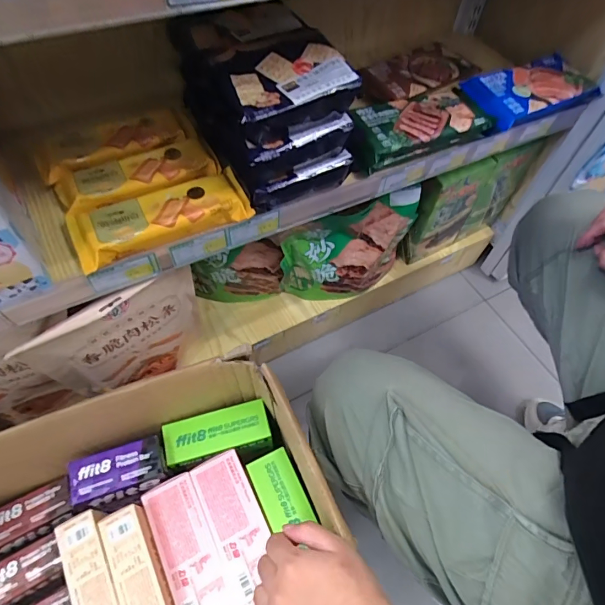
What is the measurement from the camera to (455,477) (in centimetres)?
42.0

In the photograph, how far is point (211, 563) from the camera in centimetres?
47.4

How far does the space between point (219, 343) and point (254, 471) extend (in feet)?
1.040

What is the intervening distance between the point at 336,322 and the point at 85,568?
61.9 cm

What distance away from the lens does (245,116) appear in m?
0.410

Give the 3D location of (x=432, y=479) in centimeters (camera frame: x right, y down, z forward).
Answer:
(13.4, 18.3, 43.0)

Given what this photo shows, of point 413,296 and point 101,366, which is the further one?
point 413,296

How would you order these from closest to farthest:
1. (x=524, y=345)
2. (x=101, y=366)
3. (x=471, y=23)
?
(x=101, y=366)
(x=471, y=23)
(x=524, y=345)

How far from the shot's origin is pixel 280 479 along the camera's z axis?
526 millimetres

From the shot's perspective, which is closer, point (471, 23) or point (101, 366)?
point (101, 366)

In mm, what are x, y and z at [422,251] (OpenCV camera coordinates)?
(262, -112, 909)

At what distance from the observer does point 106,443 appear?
539mm

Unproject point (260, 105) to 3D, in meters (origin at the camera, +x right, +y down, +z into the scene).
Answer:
(-0.043, -0.199, 0.420)

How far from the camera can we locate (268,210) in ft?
1.735

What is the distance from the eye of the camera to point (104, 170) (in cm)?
51.9

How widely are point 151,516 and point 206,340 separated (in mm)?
360

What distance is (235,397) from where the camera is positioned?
1.895ft

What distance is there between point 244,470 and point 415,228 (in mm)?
558

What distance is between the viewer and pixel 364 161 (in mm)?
556

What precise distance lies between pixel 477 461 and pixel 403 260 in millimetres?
550

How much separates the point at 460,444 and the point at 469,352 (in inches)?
23.02

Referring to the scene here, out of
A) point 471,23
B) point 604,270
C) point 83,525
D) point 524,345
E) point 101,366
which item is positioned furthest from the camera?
point 524,345

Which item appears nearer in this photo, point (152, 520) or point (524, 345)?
point (152, 520)
